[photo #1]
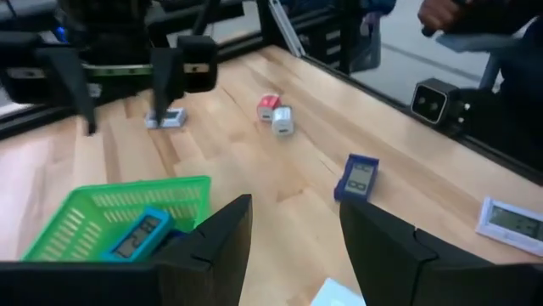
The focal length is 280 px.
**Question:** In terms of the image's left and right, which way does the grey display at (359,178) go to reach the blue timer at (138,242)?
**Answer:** left

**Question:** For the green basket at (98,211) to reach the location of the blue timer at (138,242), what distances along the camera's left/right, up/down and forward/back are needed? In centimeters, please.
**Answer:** 6.2 to the right, then 2.0 down, then 3.8 back

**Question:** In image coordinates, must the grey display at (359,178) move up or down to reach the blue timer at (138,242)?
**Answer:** down

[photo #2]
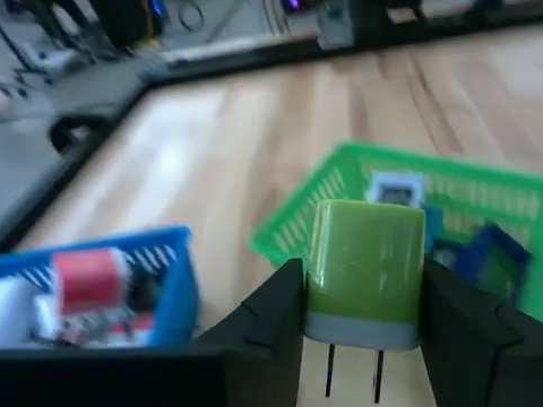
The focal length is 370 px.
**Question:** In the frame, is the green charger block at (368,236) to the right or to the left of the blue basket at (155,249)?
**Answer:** right

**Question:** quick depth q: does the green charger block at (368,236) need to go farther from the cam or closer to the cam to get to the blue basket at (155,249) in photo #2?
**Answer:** farther

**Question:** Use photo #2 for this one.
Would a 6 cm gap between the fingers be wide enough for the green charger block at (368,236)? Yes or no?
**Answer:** yes

